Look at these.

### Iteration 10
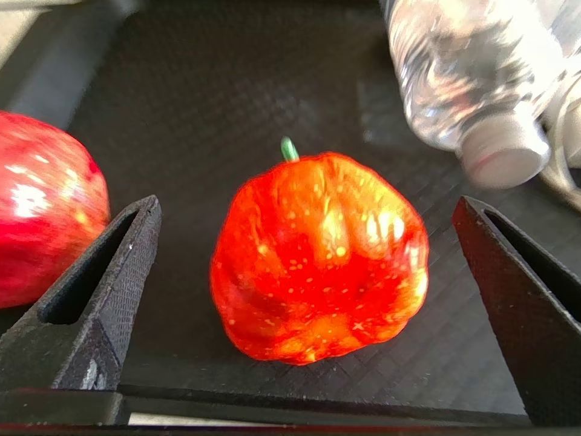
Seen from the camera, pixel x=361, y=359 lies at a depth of 17 cm.

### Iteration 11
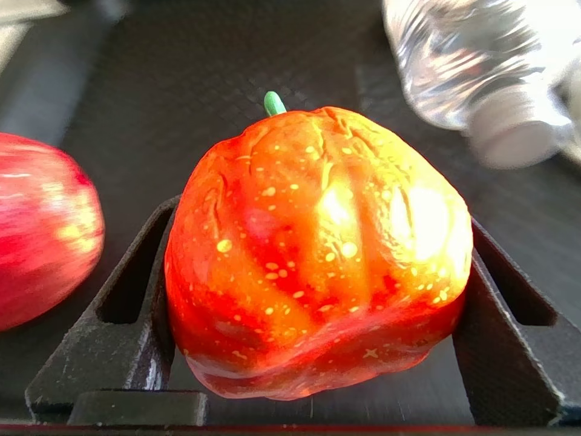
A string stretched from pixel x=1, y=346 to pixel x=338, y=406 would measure 16 cm.
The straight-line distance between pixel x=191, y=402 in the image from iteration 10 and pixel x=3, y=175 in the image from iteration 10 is 11 cm.
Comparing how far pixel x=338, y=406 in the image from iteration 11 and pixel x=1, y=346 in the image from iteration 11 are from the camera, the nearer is pixel x=338, y=406 in the image from iteration 11.
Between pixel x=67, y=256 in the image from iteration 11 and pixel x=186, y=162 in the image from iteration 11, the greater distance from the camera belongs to pixel x=186, y=162 in the image from iteration 11.
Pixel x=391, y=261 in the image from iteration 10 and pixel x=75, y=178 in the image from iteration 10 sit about 13 cm from each other.
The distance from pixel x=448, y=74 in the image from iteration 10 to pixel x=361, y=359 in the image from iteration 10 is 14 cm.
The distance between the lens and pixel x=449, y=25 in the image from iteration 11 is 17 cm.
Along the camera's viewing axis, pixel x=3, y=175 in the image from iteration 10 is 14 cm out.
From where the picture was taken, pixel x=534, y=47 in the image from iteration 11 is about 16 cm away.
